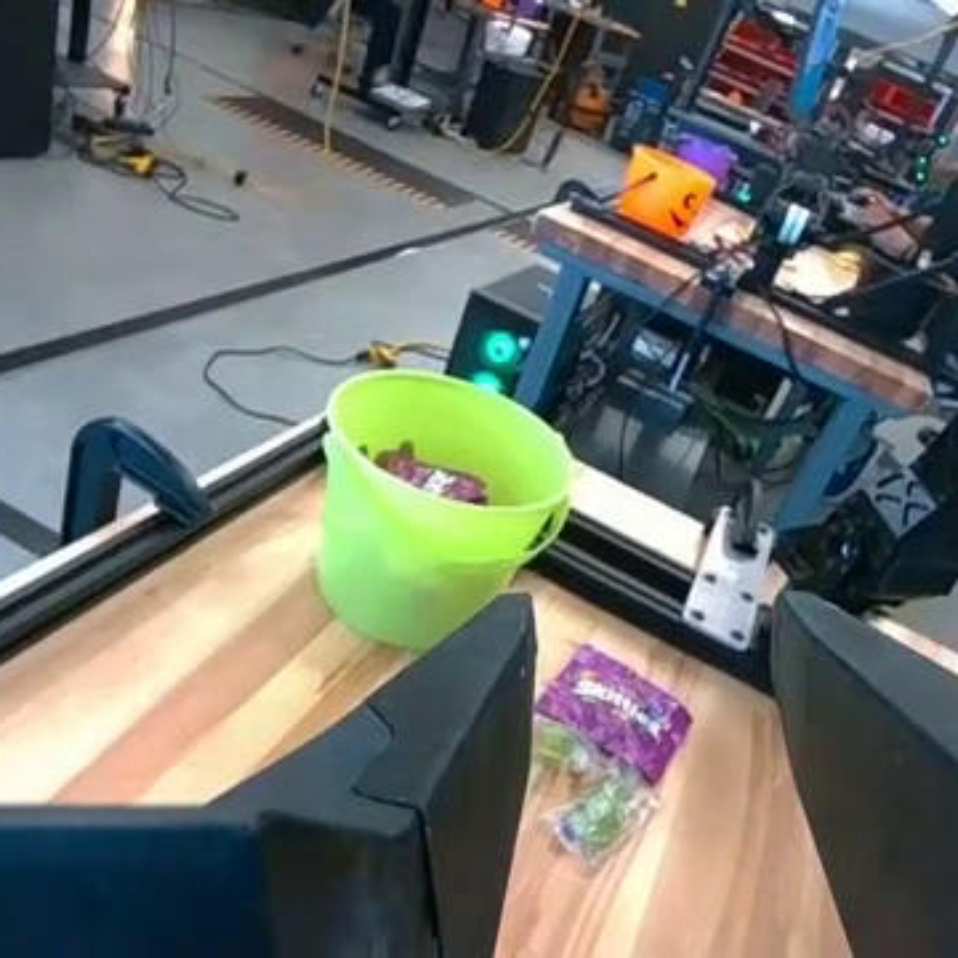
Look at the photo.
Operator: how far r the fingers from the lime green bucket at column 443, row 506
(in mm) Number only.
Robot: 333
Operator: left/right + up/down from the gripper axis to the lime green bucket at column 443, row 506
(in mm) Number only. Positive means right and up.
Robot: [-83, -102]
